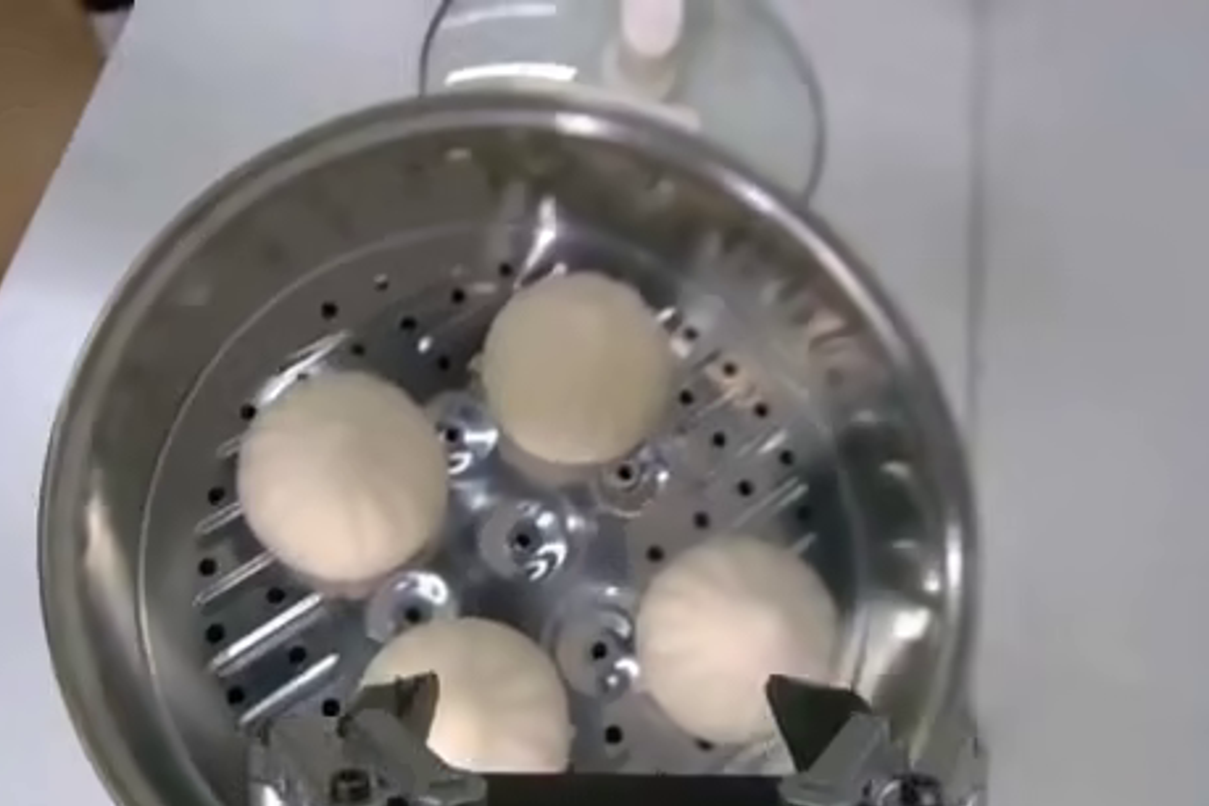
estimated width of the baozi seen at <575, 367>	2.9 inches.
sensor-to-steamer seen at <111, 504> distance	11.3 inches.
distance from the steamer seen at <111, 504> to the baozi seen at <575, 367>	6.7 inches.
